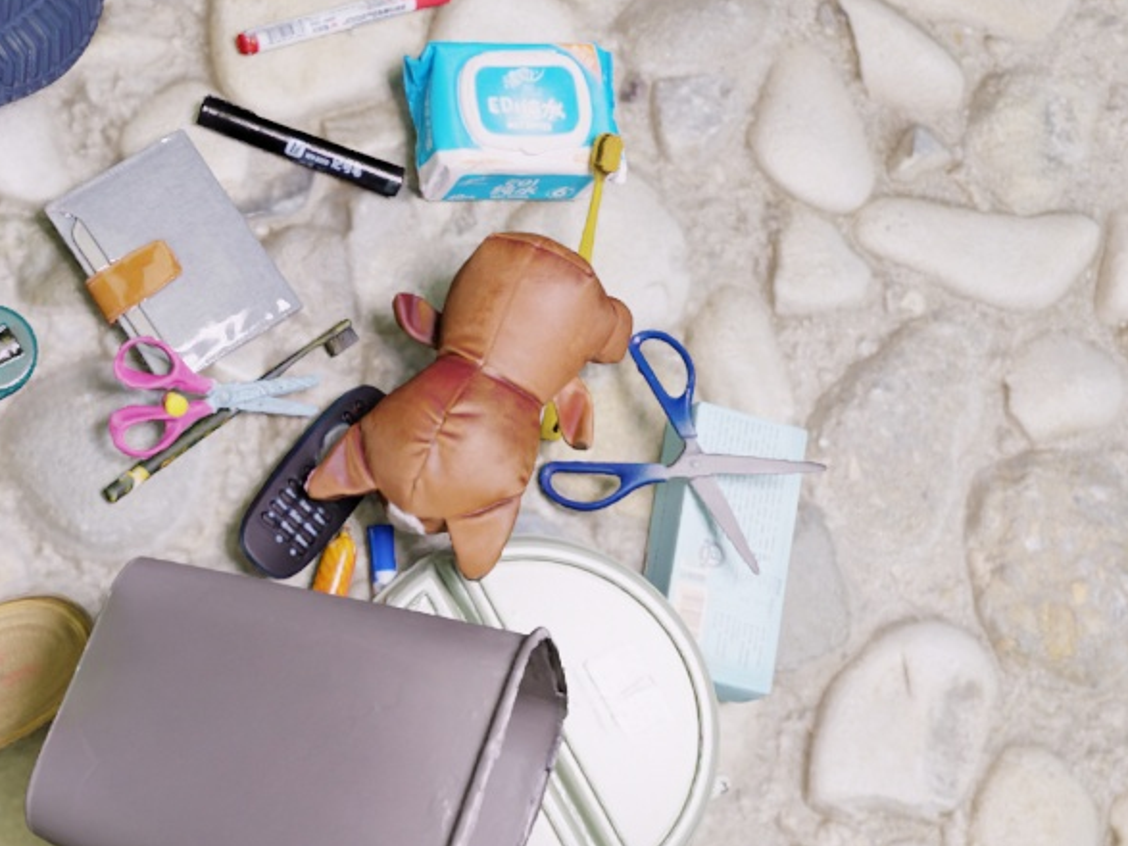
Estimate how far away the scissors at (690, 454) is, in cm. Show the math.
Opposite edges: (634, 334), (823, 471)
Actual size parallel to the image plane: about 14.1 cm
Size in pixels = sqrt((823 - 634)^2 + (471 - 334)^2) = 233 px
Focal length: about 1760 px
Distance = focal length * actual size / size in pixels = 1760 * 14.1 / 233 = 106.5 cm
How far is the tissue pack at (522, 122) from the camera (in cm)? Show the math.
Opposite edges: (411, 118), (616, 119)
Actual size parallel to the image plane: about 12.7 cm
Size in pixels = sqrt((616 - 411)^2 + (119 - 118)^2) = 205 px
Distance = focal length * actual size / size in pixels = 1760 * 12.7 / 205 = 109.0 cm
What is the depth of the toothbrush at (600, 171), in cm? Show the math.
Opposite edges: (612, 132), (557, 439)
Actual size parallel to the image plane: about 19.0 cm
Size in pixels = sqrt((612 - 557)^2 + (439 - 132)^2) = 312 px
Distance = focal length * actual size / size in pixels = 1760 * 19.0 / 312 = 107.2 cm
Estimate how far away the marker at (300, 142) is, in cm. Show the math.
Opposite edges: (197, 108), (404, 187)
Actual size parallel to the image plane: about 13.6 cm
Size in pixels = sqrt((404 - 197)^2 + (187 - 108)^2) = 222 px
Distance = focal length * actual size / size in pixels = 1760 * 13.6 / 222 = 107.8 cm
